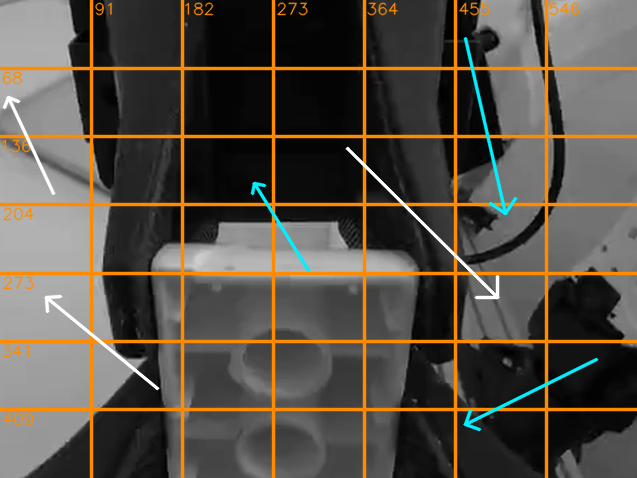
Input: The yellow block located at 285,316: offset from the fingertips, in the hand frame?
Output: 0.0 centimeters right, then 2.8 centimeters up, then 1.9 centimeters back
